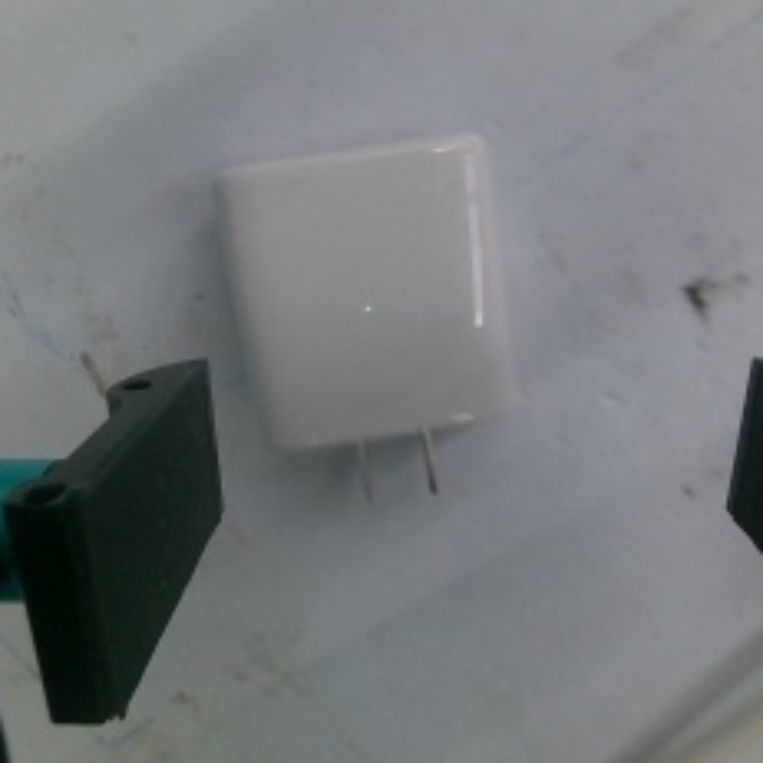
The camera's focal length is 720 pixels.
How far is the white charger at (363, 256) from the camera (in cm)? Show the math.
Physical size ≈ 4.9 cm
Opposite edges: (350, 153), (387, 438)
Apparent size = sqrt((387 - 350)^2 + (438 - 153)^2) = 287 px
Distance from the camera = focal length * physical size / apparent size = 720 * 4.9 / 287 = 12.3 cm
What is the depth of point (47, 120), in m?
0.138
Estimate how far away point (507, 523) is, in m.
0.158
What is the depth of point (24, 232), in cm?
14.2
